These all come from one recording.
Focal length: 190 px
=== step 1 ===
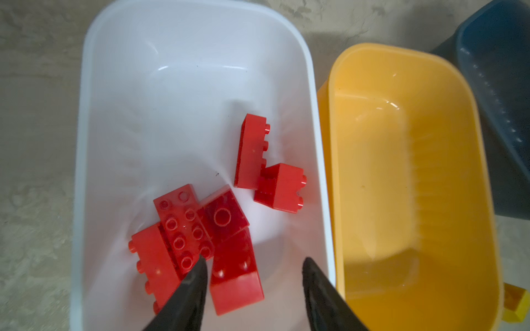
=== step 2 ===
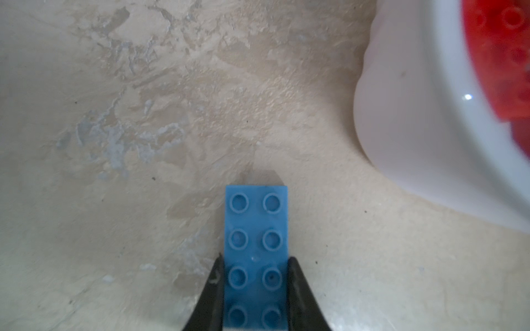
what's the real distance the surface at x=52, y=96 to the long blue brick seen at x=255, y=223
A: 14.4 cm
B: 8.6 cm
A
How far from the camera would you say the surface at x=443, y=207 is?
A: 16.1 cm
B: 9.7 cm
B
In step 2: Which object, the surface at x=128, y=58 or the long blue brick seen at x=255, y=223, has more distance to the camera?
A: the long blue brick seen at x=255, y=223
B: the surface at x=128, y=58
B
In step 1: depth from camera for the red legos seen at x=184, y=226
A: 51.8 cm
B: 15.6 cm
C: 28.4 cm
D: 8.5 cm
B
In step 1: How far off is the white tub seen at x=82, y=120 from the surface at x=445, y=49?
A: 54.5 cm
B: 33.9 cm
B
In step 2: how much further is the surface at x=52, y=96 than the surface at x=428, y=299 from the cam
2.1 cm
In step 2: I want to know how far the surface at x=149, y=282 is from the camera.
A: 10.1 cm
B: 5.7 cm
A
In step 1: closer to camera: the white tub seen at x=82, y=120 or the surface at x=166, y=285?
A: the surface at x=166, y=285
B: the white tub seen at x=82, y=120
B
